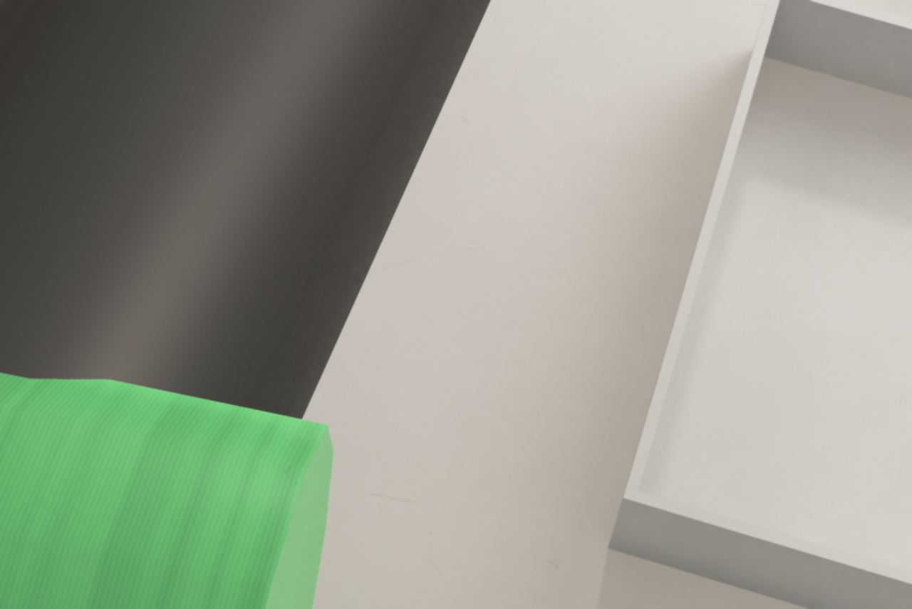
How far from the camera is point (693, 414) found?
2.959 feet

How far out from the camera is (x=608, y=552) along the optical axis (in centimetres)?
88.1

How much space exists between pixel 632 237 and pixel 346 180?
1.852 ft

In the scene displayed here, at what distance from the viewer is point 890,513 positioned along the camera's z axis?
2.920ft

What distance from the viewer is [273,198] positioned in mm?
360

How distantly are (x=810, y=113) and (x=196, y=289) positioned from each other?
63.8 centimetres

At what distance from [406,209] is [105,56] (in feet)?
1.88

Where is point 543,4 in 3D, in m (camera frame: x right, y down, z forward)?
(0.033, -0.112, 0.975)

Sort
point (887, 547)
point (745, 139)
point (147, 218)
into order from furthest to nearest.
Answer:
point (745, 139) > point (887, 547) > point (147, 218)

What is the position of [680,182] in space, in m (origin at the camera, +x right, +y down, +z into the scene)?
(0.081, -0.044, 0.945)

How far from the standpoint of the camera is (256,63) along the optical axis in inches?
14.51

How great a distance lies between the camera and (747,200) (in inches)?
36.99

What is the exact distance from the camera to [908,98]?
3.156 feet

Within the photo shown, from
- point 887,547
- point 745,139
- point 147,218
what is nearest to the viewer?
point 147,218

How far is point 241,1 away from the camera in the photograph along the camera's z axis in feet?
1.22

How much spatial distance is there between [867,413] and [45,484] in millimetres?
633

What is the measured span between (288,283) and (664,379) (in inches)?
20.01

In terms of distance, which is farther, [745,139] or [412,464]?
[745,139]

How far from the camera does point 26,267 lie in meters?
0.34

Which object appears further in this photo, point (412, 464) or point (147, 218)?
point (412, 464)

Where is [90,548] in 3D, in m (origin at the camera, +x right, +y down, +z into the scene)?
(-0.042, 0.028, 0.295)

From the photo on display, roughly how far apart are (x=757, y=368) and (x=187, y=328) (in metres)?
0.59

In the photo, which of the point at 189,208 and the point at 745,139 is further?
the point at 745,139
